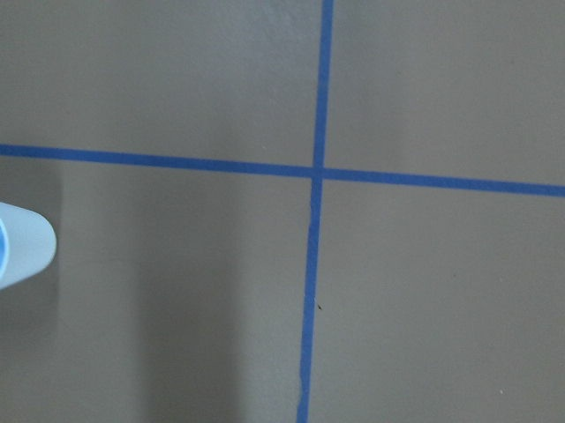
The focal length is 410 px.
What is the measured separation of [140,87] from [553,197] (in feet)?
1.280

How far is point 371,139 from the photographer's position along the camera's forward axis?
37.0 centimetres

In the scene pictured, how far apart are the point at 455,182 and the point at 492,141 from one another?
51mm

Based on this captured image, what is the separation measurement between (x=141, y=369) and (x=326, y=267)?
19.1cm

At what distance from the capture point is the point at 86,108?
0.365 metres

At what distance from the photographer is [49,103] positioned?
365 mm

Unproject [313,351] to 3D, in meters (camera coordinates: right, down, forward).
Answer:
(0.028, 0.129, 0.371)

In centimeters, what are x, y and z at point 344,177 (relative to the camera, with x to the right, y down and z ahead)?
(5.6, -3.0, 37.0)

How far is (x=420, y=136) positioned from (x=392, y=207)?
7.0cm

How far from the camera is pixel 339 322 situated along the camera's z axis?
1.217 feet

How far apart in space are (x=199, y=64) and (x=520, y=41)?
29.3 centimetres

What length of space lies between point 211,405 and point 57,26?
369 millimetres

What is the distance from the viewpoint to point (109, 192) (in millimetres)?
366

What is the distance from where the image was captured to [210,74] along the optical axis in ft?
1.203

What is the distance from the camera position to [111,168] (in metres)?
0.366

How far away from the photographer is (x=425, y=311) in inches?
14.65

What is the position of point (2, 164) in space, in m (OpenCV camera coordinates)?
(-0.252, -0.041, 0.364)

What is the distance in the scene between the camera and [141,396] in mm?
368
